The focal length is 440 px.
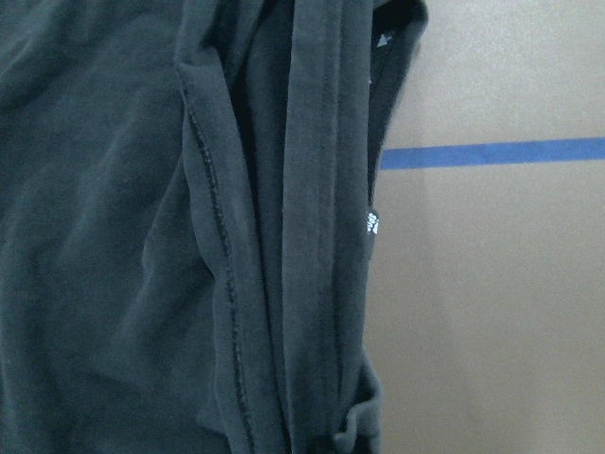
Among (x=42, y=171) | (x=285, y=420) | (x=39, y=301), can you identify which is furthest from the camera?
(x=42, y=171)

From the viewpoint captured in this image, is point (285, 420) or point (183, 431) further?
point (183, 431)

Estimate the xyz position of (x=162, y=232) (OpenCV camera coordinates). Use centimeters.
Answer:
(-6.3, 0.3, 19.5)

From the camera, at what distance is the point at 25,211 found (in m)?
0.214

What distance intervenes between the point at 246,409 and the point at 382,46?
165 millimetres

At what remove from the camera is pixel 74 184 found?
21.6cm

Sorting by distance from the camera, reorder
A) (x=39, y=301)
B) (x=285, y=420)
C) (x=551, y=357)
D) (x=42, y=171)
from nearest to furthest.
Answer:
(x=285, y=420) < (x=551, y=357) < (x=39, y=301) < (x=42, y=171)

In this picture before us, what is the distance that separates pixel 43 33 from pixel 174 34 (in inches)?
2.83

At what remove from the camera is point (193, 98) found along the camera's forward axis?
0.624 feet

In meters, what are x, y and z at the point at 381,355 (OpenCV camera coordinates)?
(0.034, 0.056, 0.191)

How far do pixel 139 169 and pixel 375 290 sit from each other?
0.124m

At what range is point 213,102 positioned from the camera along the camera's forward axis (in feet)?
0.612

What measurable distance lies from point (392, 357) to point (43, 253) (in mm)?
169

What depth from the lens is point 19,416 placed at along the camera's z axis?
0.616ft

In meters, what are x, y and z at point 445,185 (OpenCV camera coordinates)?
(0.064, -0.018, 0.196)

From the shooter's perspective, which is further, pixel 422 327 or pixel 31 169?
pixel 31 169

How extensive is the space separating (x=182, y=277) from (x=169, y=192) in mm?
40

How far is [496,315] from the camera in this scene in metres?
0.185

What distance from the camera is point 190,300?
0.633 ft

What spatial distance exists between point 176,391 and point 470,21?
216mm

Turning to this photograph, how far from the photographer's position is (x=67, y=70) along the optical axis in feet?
0.753

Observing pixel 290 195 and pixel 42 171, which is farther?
pixel 42 171

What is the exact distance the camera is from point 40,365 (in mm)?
195
